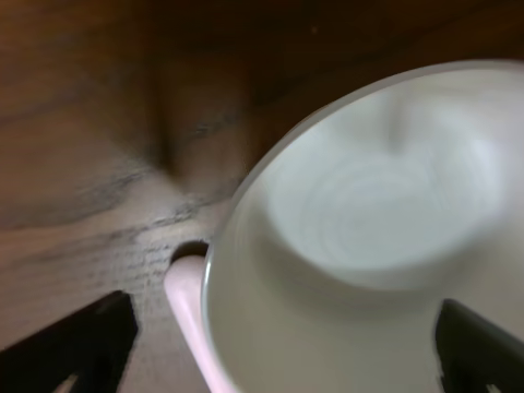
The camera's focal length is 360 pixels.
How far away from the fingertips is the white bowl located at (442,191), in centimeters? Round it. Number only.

8

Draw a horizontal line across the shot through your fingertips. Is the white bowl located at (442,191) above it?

yes

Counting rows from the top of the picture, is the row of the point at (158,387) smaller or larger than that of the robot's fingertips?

larger

